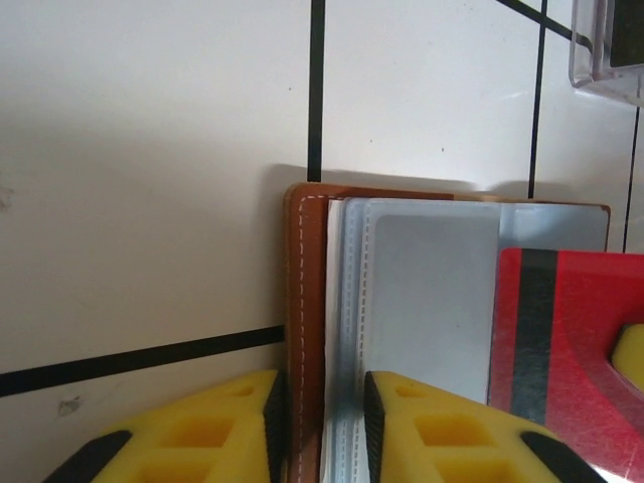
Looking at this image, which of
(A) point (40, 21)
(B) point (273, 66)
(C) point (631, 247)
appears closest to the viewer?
(A) point (40, 21)

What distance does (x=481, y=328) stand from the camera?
11.9cm

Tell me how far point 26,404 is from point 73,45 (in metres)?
0.061

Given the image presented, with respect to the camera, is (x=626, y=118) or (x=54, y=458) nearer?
(x=54, y=458)

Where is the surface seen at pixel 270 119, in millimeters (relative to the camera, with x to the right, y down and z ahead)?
(-11, -27, 87)

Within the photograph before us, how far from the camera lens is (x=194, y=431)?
0.233 feet

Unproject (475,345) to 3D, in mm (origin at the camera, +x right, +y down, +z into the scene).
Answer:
(47, 31, 119)

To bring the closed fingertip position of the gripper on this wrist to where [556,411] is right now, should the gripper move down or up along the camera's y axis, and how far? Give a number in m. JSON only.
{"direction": "down", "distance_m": 0.019}

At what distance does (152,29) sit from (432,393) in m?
0.086

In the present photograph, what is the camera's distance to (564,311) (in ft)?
0.400

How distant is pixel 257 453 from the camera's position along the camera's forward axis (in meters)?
0.062

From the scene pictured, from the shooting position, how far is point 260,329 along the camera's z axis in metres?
0.091

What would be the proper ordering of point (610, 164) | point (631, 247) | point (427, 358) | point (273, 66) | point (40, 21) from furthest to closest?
1. point (631, 247)
2. point (610, 164)
3. point (427, 358)
4. point (273, 66)
5. point (40, 21)

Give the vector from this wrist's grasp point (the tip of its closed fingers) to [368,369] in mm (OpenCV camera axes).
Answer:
(10, -4, 1)

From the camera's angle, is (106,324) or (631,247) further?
(631,247)

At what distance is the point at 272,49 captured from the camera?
86 millimetres

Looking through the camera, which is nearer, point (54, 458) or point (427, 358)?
point (54, 458)

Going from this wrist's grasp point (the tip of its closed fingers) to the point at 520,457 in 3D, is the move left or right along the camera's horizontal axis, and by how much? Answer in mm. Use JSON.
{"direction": "right", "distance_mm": 27}

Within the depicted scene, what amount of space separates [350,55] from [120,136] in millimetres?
58

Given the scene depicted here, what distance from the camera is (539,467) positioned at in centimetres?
5.4

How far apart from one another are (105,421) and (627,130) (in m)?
0.249

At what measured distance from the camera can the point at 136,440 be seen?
0.062m

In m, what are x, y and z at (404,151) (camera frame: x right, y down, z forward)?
(0.023, -0.026, 0.111)

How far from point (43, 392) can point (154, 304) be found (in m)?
0.023

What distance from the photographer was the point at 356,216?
0.287 feet

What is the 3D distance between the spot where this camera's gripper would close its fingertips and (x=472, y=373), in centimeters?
5.2

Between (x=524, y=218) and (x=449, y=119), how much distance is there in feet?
0.131
